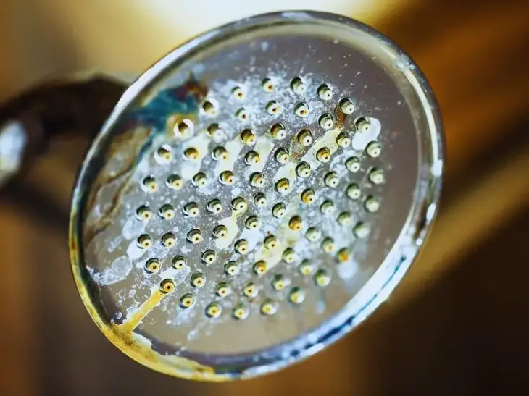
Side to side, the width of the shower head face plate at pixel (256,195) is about 14.5 cm.
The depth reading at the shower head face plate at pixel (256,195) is 31.4 cm.
